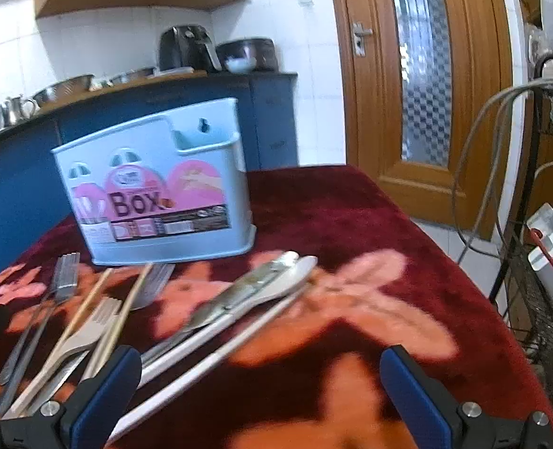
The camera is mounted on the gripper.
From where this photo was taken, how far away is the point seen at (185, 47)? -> 108.8 centimeters.
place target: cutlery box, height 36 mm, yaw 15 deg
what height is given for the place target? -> 36 mm
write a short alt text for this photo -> forks, spoons and sticks lie on a red patterned cloth near a light blue plastic box in a kitchen.
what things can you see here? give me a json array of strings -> ["light blue plastic box", "forks", "spoons", "thin sticks", "red patterned cloth", "kettle", "blue cabinets", "wooden door", "cables"]
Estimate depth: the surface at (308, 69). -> 146.5 centimeters.
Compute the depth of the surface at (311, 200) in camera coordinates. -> 38.7 centimeters.
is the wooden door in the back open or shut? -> it looks shut
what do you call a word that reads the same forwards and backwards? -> a palindrome
